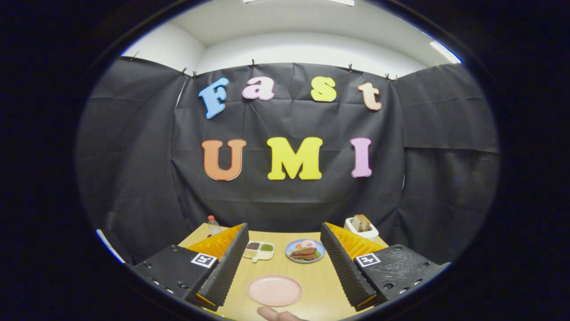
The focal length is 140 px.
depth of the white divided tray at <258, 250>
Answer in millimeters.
568
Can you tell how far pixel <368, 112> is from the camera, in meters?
0.905
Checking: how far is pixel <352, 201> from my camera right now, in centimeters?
91.1
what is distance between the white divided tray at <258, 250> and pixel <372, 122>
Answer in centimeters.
118.4
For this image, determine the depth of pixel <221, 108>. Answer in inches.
34.0
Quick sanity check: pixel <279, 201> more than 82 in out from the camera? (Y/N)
N.
